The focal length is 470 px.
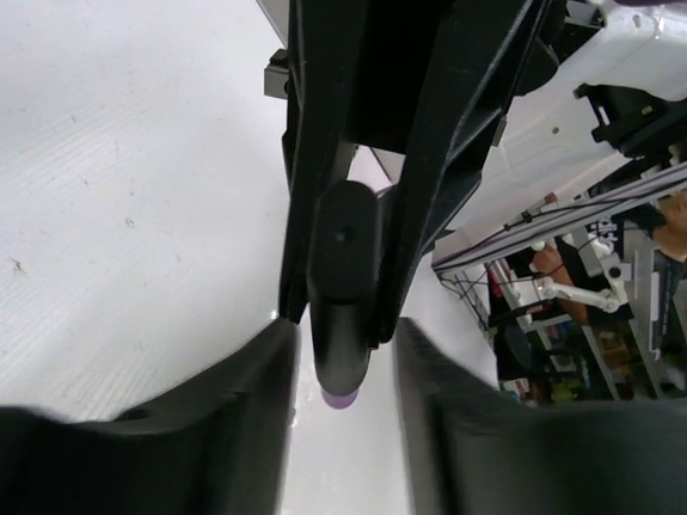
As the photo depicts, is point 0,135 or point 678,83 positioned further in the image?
point 678,83

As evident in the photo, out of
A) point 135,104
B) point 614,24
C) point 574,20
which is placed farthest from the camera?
point 135,104

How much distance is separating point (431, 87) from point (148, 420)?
0.081 m

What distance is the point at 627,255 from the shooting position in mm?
913

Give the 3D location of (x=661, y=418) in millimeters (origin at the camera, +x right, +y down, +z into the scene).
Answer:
(24, 12, 33)

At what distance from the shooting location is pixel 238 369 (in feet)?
0.321

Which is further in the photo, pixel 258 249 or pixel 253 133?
pixel 253 133

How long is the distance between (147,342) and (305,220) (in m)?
0.272

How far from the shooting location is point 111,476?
0.048m

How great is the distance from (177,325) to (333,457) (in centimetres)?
21.0

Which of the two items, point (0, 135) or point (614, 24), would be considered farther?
point (0, 135)

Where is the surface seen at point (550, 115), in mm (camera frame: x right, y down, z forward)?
(196, -135, 438)

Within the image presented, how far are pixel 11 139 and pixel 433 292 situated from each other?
717 millimetres

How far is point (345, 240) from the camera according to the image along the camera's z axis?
0.279 ft

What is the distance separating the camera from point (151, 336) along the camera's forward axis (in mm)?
334

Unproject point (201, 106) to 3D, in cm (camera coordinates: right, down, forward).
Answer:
(-14.4, -15.2, 48.3)

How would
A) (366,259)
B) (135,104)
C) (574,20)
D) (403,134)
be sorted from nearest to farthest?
1. (366,259)
2. (403,134)
3. (574,20)
4. (135,104)

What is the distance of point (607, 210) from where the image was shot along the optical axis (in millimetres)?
792

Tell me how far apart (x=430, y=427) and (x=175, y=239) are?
1.164ft

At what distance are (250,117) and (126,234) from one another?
0.261 m

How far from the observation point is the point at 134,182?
1.225 feet

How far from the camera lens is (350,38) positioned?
98 millimetres

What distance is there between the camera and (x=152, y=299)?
1.137 feet
